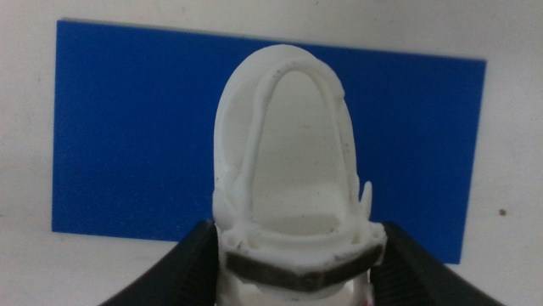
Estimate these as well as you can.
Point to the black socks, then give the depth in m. Not in frame
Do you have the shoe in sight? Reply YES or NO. YES
